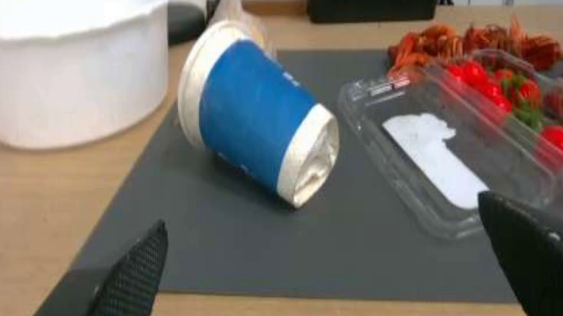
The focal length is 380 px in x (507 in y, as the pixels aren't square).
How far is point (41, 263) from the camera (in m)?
0.257
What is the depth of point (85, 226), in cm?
28.4
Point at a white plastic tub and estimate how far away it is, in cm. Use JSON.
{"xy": [49, 59], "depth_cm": 31.8}
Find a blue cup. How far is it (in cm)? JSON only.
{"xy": [257, 124], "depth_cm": 27.5}
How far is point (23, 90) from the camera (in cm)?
32.9
